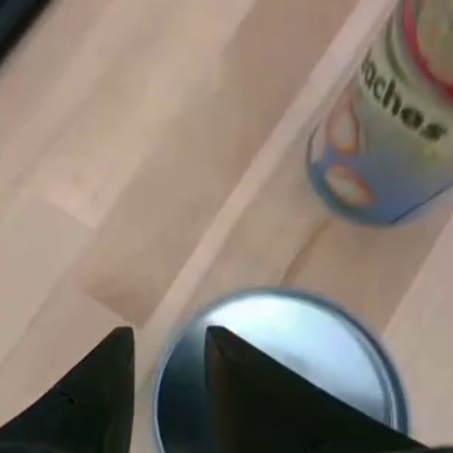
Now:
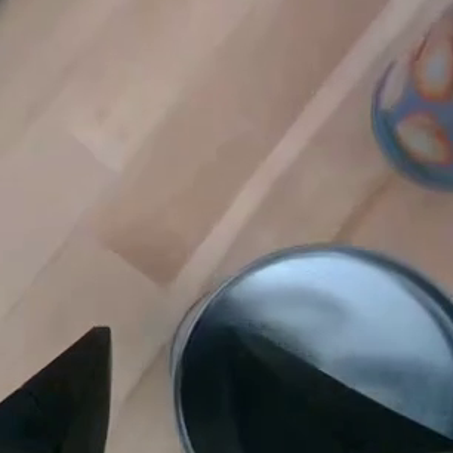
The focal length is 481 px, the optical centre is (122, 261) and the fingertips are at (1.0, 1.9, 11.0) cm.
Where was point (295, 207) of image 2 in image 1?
[249, 249]
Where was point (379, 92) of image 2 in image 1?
[310, 148]
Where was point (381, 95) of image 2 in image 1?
[311, 150]
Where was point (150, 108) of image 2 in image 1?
[119, 173]
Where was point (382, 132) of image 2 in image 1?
[316, 181]
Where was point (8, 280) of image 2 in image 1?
[2, 331]
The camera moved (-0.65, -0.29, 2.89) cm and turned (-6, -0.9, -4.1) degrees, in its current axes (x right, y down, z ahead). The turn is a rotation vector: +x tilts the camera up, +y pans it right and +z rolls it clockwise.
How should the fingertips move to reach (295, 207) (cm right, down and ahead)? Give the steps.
Same point in image 1: (249, 249)
Lens distortion: small
Corrected for the turn = (249, 249) rotated by (6, 0.9, 4.1) degrees = (260, 208)
Disparity in x = 260 - 295 = -35 px
Pixels from centre = 260 - 122 = 138 px
Depth = (focal length × move right - pixels from centre × move ahead) / disparity = (481 × (-0.65) - 138 × 2.89) / (-35) = (-312.65 - 398.82) / (-35) = -711.47 / (-35) = 20.3 cm
Right of the camera = (x - centre x) × depth / focal length = (295 - 122) × 20.3 / 481 = 7.3 cm
Down from the camera = (y - centre y) × depth / focal length = (207 - 261) × 20.3 / 481 = -2.3 cm
From the fingertips = (right, down, depth) - fingertips = (7.3, -2.3, 20.3) - (1.0, 1.9, 11.0) = (6.3, -4.2, 9.3) cm
Between the fingers? no
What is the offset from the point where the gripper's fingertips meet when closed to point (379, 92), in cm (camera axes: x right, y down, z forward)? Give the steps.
Same point in image 1: (310, 148)
Lens distortion: small
Corrected for the turn = (310, 148) rotated by (6, 0.9, 4.1) degrees = (334, 107)
Disparity in x = 334 - 379 = -45 px
Pixels from centre = 334 - 122 = 212 px
Depth = (focal length × move right - pixels from centre × move ahead) / disparity = (481 × (-0.65) - 212 × 2.89) / (-45) = (-312.65 - 612.68) / (-45) = -925.33 / (-45) = 20.6 cm
Right of the camera = (x - centre x) × depth / focal length = (379 - 122) × 20.6 / 481 = 11.0 cm
Down from the camera = (y - centre y) × depth / focal length = (92 - 261) × 20.6 / 481 = -7.2 cm
From the fingertips = (right, down, depth) - fingertips = (11.0, -7.2, 20.6) - (1.0, 1.9, 11.0) = (10.0, -9.1, 9.6) cm
Between the fingers? no
